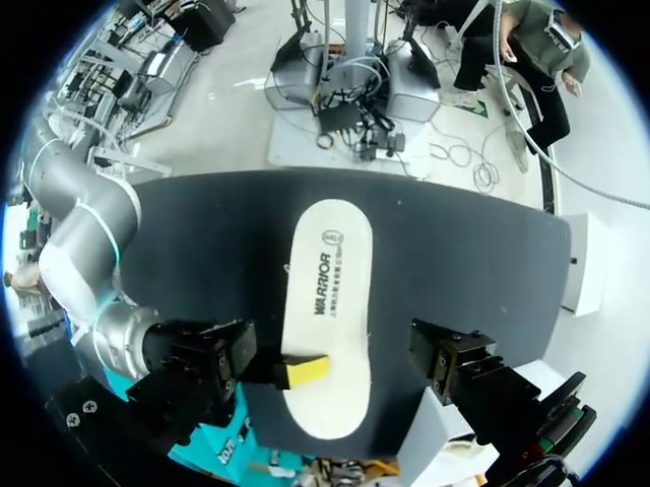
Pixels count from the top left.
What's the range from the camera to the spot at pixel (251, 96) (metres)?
Close to 1.027 metres.

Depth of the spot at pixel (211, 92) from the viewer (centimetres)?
About 104.0 centimetres from the camera.

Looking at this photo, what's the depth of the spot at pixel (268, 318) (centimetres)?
34.2 centimetres or so.

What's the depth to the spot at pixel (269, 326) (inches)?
The depth is 13.5 inches.

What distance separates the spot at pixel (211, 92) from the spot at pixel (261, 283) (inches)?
The distance is about 60.7 inches.

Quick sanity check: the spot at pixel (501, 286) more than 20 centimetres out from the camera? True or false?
True

